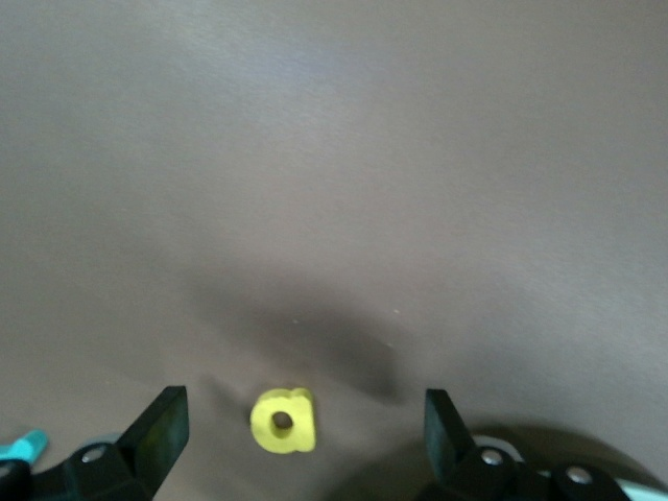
Prompt: Estimate the distance that separates pixel 20,380 and pixel 352,469. Give it in meters. Leave out the unit.
Response: 0.147

Prompt: How far is pixel 102,296 from me, looking through this camera? Give it in meters. Leave out the unit.
Response: 0.166

Prompt: In the actual world, pixel 265,408 is how far from pixel 102,296? Give it in meters. Leave out the unit.
Response: 0.082

Prompt: depth of pixel 265,408
Give it in meters. Leave out the unit.
Response: 0.164

